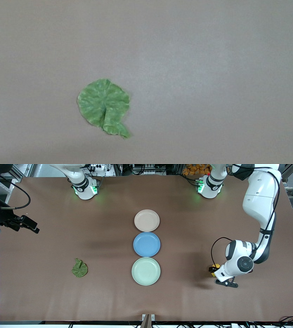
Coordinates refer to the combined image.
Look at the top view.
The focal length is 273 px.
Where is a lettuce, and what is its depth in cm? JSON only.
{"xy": [104, 107], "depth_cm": 61.5}
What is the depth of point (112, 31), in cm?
61.0
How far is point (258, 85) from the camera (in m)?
0.601
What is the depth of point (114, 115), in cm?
61.3
